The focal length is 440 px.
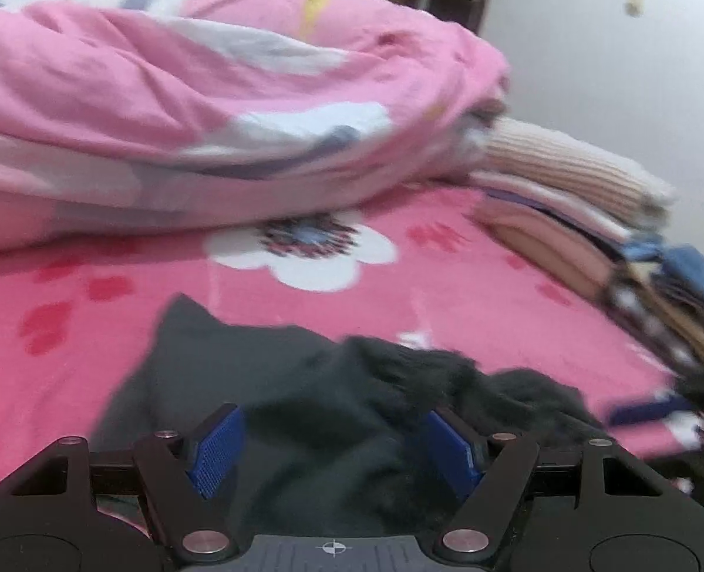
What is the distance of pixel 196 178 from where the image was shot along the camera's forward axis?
42.1cm

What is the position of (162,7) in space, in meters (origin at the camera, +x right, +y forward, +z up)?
(-0.215, 0.407, 0.329)

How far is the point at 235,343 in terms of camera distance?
0.280 meters

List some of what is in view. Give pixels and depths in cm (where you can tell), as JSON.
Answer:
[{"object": "dark garment", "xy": [311, 395]}, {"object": "rumpled pink duvet", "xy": [194, 101], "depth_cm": 37.4}]

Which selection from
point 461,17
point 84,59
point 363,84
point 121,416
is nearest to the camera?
point 121,416

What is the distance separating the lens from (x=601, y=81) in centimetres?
143.6

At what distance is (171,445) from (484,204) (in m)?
0.748

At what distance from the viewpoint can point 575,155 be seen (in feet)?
1.942

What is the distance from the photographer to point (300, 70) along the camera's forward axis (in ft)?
1.772

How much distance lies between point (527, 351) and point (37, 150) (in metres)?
0.518

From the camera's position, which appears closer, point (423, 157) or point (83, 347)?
point (83, 347)

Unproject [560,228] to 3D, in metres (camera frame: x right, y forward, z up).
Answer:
(0.324, 0.631, 0.092)

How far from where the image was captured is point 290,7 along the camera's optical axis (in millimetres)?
544

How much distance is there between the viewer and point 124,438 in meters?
0.197

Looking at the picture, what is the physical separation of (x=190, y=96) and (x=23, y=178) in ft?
0.585

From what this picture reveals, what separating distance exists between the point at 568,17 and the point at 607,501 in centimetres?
209.5

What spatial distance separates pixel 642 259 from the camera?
55.8 centimetres

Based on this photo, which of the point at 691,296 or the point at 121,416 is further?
the point at 691,296
